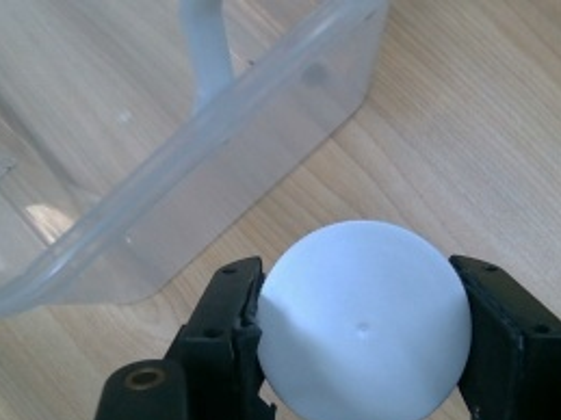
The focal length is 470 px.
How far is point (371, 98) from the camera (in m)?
0.23
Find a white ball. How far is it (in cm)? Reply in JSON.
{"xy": [364, 317], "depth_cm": 8.3}
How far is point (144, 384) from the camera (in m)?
0.07
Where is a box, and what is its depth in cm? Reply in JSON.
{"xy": [55, 180], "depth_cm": 22.1}
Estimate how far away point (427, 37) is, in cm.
23.0
